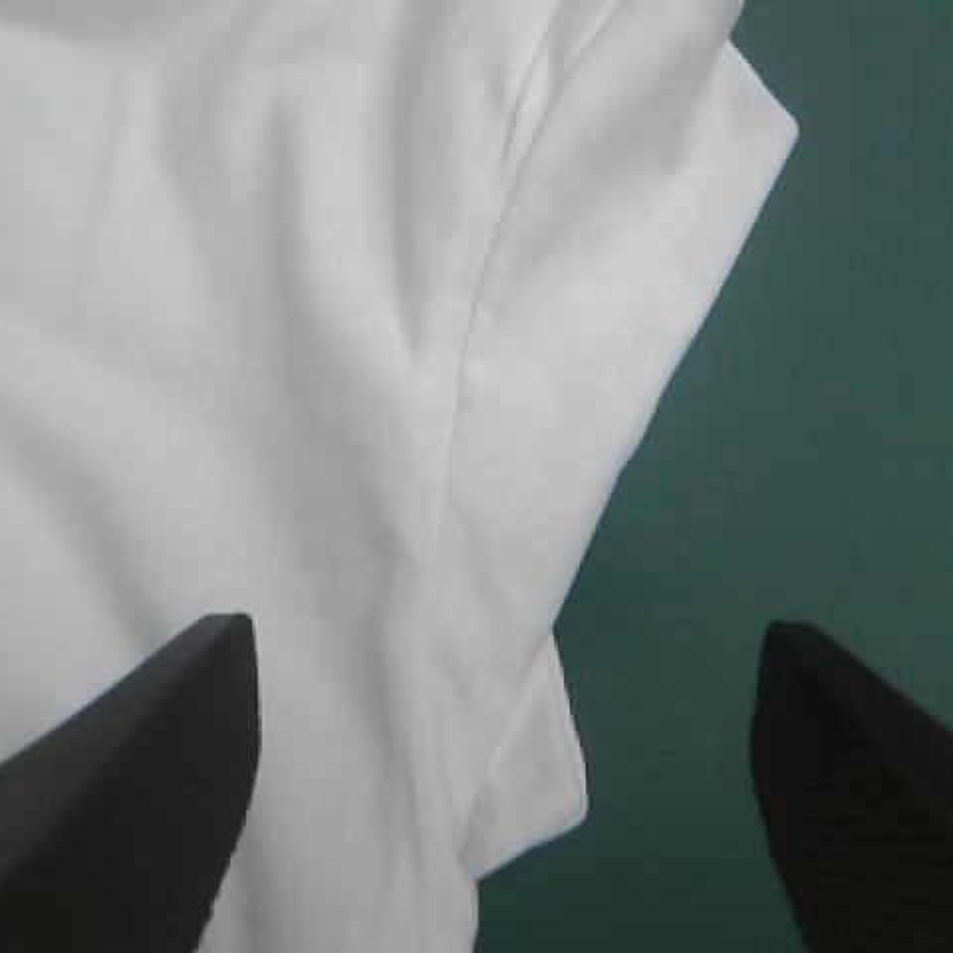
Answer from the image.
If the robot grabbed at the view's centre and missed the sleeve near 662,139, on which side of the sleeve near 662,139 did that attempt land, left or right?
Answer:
left
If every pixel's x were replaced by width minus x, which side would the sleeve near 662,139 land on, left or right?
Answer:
left
